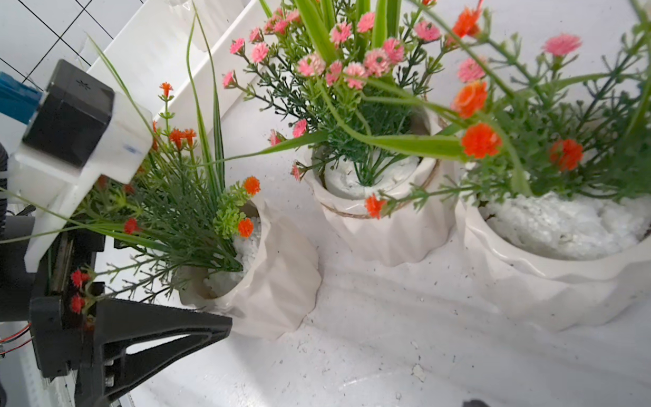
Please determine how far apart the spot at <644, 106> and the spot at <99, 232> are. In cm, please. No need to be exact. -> around 24 centimetres
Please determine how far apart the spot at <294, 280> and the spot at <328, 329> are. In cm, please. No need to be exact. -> around 5 centimetres
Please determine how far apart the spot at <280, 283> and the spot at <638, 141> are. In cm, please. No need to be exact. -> around 18 centimetres
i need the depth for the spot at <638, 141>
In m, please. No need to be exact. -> around 0.12 metres
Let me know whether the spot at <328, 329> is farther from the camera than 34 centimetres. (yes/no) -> no
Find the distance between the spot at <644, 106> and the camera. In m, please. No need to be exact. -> around 0.12 metres
